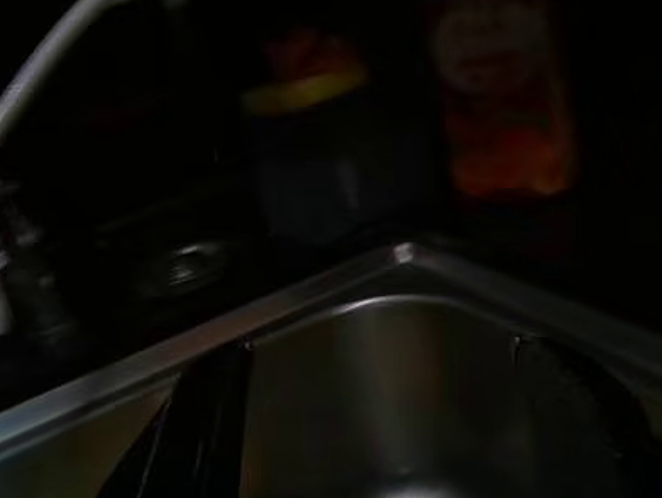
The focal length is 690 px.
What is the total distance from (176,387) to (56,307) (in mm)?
417

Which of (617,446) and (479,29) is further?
(479,29)

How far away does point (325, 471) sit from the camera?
50.1 cm

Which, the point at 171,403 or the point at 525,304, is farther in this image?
the point at 525,304

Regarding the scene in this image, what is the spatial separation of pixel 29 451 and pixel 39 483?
0.023 metres

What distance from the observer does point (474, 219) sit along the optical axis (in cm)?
49.7

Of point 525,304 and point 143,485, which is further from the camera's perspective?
point 525,304

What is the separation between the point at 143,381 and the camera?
44.7 centimetres

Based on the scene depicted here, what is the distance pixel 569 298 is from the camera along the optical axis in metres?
0.388

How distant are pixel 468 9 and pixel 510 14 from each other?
28 mm

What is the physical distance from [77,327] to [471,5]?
13.72 inches

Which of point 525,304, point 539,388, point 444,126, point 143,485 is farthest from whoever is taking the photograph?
point 444,126

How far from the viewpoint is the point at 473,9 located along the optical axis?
452 mm

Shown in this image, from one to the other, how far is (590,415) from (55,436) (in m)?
0.409

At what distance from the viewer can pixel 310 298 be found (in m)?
0.489

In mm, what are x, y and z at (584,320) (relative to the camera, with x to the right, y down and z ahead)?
(139, 39, 369)

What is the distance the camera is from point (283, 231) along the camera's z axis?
0.546 meters

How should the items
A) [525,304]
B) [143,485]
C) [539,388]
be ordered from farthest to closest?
[525,304]
[539,388]
[143,485]

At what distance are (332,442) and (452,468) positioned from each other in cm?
8.7

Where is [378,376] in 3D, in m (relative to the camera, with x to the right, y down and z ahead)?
(0.034, 0.089, 0.480)

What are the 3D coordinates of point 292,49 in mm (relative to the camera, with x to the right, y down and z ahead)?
(-27, -141, 483)

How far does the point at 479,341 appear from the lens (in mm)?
423

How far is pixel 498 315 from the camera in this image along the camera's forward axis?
0.412 metres
